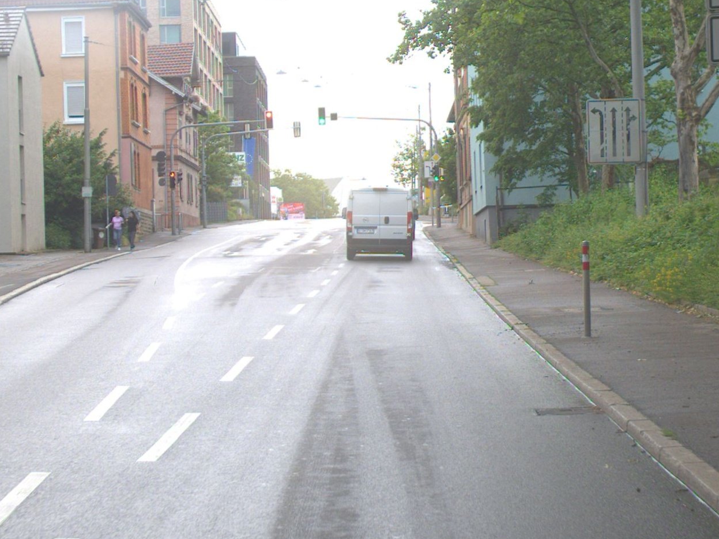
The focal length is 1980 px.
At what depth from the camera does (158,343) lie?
23502mm

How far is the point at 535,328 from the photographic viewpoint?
24272 millimetres

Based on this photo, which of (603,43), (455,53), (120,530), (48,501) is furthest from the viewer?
(455,53)

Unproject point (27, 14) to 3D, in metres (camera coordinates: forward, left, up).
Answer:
(78.79, 13.24, 10.09)

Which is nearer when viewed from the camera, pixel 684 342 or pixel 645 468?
pixel 645 468

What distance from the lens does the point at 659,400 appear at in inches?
594

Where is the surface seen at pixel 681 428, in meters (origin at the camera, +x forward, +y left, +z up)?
(13.27, -2.16, -1.06)

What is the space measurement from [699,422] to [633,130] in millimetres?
32820

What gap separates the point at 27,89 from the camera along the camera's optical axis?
7595 cm

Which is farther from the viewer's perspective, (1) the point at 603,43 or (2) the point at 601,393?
(1) the point at 603,43

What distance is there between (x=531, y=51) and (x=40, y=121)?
80.3 ft

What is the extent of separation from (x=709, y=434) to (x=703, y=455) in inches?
42.4

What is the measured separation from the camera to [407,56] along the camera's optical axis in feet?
208

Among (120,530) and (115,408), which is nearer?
(120,530)

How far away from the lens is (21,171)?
7585 centimetres

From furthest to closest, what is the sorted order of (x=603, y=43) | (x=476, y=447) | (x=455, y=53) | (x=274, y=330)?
1. (x=455, y=53)
2. (x=603, y=43)
3. (x=274, y=330)
4. (x=476, y=447)

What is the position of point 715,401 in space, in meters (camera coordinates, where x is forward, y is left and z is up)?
(14.75, -2.66, -0.98)

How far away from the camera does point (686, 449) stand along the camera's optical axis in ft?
40.0

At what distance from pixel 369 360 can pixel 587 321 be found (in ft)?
17.1

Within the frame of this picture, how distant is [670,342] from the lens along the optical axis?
68.5 feet

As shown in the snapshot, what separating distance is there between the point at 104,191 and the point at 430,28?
849 inches

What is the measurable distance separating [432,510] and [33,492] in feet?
7.63

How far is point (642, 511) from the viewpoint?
1030 cm
